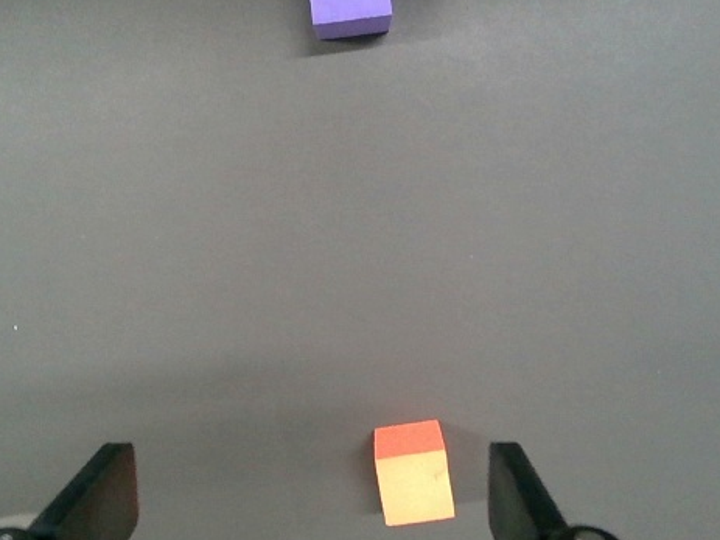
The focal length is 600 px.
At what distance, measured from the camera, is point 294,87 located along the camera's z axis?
518 mm

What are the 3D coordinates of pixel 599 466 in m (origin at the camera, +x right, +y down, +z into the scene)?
(0.224, 0.184, 0.575)

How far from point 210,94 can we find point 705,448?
556mm

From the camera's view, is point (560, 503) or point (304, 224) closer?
point (304, 224)

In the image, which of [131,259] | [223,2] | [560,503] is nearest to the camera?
[223,2]

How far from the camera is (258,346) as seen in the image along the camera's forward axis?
0.560 metres

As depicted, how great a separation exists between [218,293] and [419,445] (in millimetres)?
225

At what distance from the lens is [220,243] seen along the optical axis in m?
0.543

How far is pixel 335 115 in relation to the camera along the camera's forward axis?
1.712ft

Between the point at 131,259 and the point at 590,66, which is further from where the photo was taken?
the point at 131,259

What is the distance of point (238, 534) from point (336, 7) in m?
0.494

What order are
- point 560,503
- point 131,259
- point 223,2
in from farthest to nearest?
point 560,503, point 131,259, point 223,2

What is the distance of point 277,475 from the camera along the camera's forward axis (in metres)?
0.583

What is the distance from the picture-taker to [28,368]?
568 millimetres

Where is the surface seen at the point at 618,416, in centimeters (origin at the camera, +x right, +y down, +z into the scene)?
(23.8, 13.5, 56.6)

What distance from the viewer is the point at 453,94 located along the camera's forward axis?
0.517 metres

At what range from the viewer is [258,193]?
0.535 m

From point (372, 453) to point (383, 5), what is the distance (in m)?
0.396

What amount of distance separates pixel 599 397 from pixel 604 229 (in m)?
0.156

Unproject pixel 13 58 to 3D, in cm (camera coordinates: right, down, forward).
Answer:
(-31.0, -18.9, 51.7)

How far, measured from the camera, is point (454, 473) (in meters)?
0.578

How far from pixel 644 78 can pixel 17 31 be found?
54.7cm
